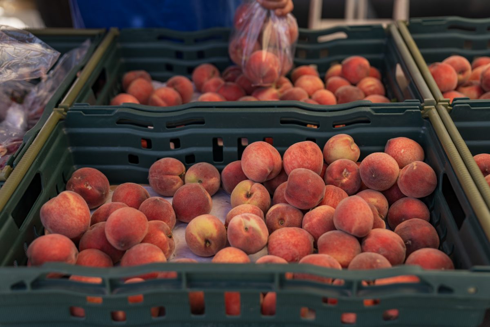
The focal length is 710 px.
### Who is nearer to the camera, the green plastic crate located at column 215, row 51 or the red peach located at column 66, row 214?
the red peach

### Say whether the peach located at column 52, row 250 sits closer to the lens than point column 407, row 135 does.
yes

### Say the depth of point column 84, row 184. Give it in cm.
106.0 centimetres

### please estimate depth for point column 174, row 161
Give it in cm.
110.1 centimetres

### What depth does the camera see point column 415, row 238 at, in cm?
95.6 centimetres

